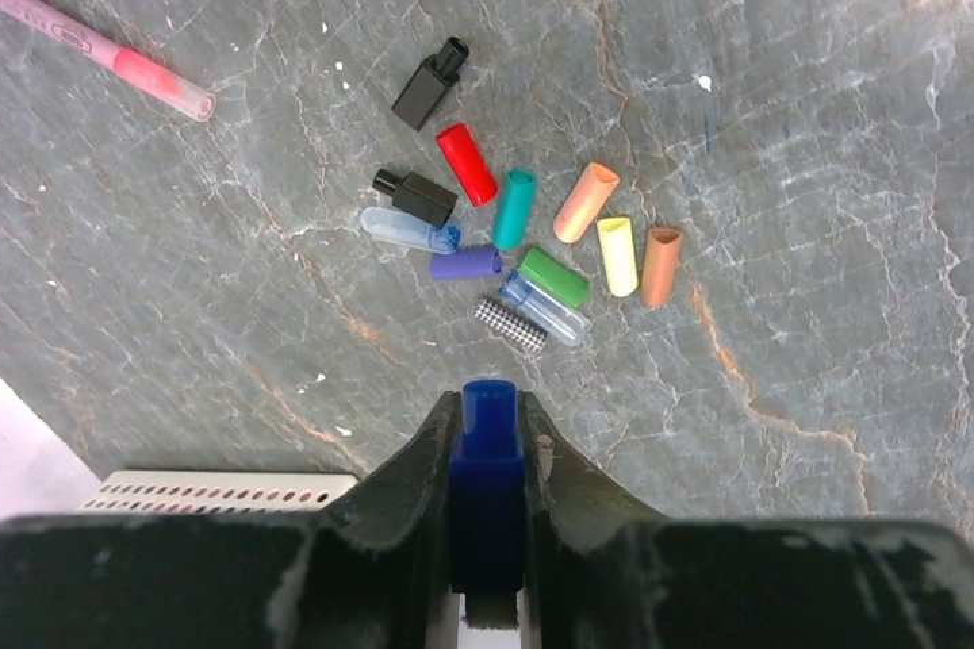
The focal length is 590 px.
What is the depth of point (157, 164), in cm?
27.8
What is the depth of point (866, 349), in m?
0.23
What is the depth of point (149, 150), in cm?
27.3
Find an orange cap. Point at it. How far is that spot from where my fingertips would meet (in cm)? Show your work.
Where the fingertips would meet: pixel (489, 399), depth ≈ 14.9 cm
Orange cap: pixel (597, 181), depth ≈ 20.9 cm
Ahead = object depth − fingertip depth = 20.9 − 14.9 = 6.0 cm
Right of the fingertips ≈ 3.8 cm
Down from the fingertips ≈ -7.0 cm
Distance = √(ahead² + right² + down²) = √(6.0² + 3.8² + (-7.0)²) = 10.0 cm
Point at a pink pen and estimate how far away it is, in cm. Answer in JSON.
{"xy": [115, 57], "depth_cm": 23.5}
